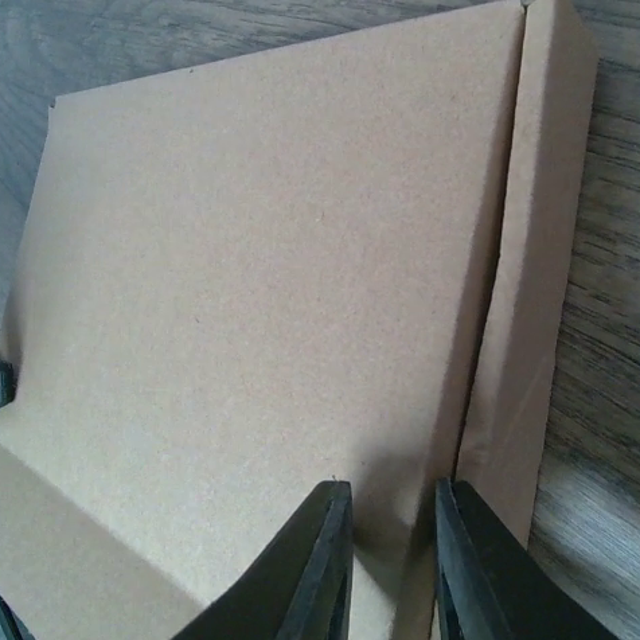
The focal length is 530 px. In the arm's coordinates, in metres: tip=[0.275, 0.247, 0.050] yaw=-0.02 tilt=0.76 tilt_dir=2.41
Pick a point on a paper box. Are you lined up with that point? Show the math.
Paper box: at (295, 258)
Going straight down, the gripper lands at: (402, 508)
Gap right in the image: about -0.036 m
Gap up in the image: about 0.051 m
Image right, in the arm's axes = (cos(yaw), sin(yaw)) = (cos(-0.02), sin(-0.02)) = (1.000, -0.020)
Image up, in the arm's axes = (-sin(yaw), cos(yaw)) = (0.020, 1.000)
Move = gap right * image right + gap up * image up = -0.036 * (1.000, -0.020) + 0.051 * (0.020, 1.000) = (-0.035, 0.052) m
Target = tip + move = (0.275, 0.247) + (-0.035, 0.052) = (0.240, 0.299) m
Length of the move = sqrt((-0.035)^2 + 0.052^2) = 0.063 m
Lined up (within 0.02 m)? 0.063 >= 0.02, so no
